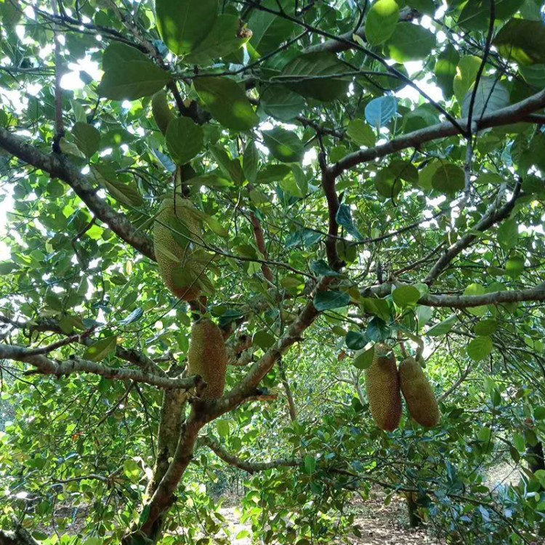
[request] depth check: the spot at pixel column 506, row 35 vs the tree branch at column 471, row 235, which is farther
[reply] tree branch at column 471, row 235
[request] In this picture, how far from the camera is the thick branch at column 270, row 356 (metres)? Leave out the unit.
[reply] 2.783
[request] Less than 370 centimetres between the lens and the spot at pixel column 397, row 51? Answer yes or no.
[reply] yes
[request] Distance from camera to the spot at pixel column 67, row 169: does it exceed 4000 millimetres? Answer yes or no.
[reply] no
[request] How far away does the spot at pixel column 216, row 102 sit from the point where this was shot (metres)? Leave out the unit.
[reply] 1.482
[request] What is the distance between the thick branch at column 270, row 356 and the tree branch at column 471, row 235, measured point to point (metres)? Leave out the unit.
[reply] 0.954
